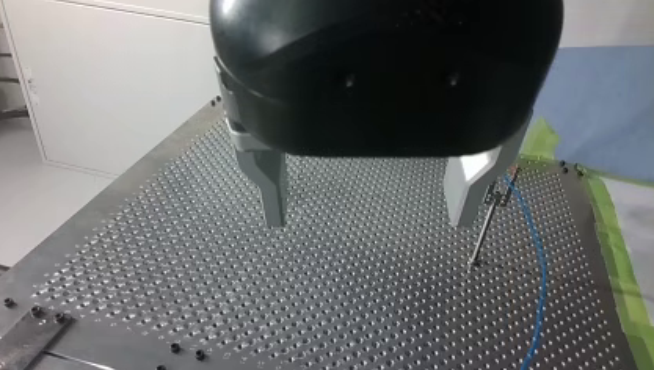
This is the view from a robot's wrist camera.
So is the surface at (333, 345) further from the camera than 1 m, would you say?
no
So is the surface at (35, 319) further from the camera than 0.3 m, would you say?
yes
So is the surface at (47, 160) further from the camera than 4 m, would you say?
no
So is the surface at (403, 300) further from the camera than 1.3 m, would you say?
no
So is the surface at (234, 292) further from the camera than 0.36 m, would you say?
yes
